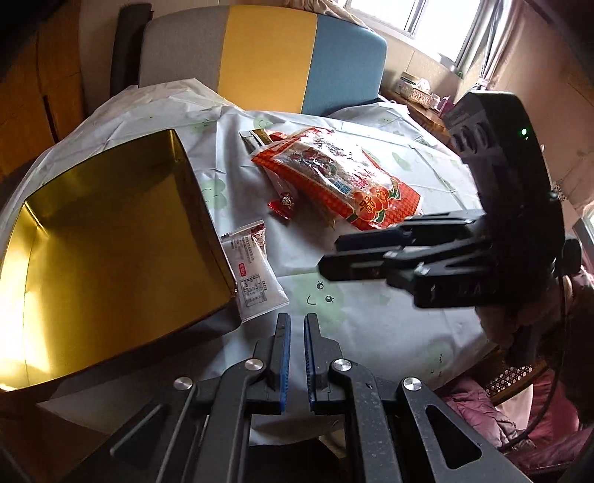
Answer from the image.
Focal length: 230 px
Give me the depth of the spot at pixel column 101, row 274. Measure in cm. The spot at pixel column 101, row 274 sits about 17.1 cm away.
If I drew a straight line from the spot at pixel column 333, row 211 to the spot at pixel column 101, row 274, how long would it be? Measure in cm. ~26.3 cm
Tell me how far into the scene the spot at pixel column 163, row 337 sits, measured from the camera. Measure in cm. Roughly 10.9 cm.
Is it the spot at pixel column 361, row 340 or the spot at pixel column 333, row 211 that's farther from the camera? The spot at pixel column 333, row 211 sits farther back.
